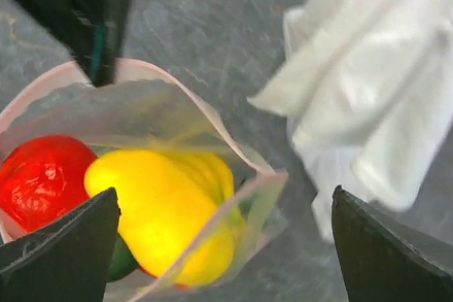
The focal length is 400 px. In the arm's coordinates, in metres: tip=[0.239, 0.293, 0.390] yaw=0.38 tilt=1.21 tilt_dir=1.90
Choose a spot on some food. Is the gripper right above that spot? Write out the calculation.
Food: pixel (166, 201)
Spot straight below the gripper: (212, 220)
Gap right in the picture ≈ -0.024 m
Gap up in the picture ≈ 0.020 m
Picture right, in the arm's axes = (cos(yaw), sin(yaw)) = (cos(0.38), sin(0.38)) = (0.929, 0.371)
Picture up, in the arm's axes = (-sin(yaw), cos(yaw)) = (-0.371, 0.929)
Move = gap right × picture right + gap up × picture up = -0.024 × (0.929, 0.371) + 0.020 × (-0.371, 0.929) = (-0.030, 0.010) m
New position = tip + move = (0.239, 0.293) + (-0.030, 0.010) = (0.209, 0.303) m
Length of the move = √((-0.030)² + 0.010²) = 0.032 m
Lined up (within 0.02 m)? 0.032 ≥ 0.02, so no
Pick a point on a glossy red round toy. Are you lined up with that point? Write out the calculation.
Glossy red round toy: pixel (36, 186)
Spot straight below the gripper: (212, 220)
Gap right in the picture ≈ -0.107 m
Gap up in the picture ≈ 0.030 m
Picture right, in the arm's axes = (cos(yaw), sin(yaw)) = (cos(0.38), sin(0.38)) = (0.929, 0.371)
Picture up, in the arm's axes = (-sin(yaw), cos(yaw)) = (-0.371, 0.929)
Move = gap right × picture right + gap up × picture up = -0.107 × (0.929, 0.371) + 0.030 × (-0.371, 0.929) = (-0.111, -0.012) m
New position = tip + move = (0.239, 0.293) + (-0.111, -0.012) = (0.128, 0.281) m
Length of the move = √((-0.111)² + (-0.012)²) = 0.112 m
Lined up (within 0.02 m)? 0.112 ≥ 0.02, so no
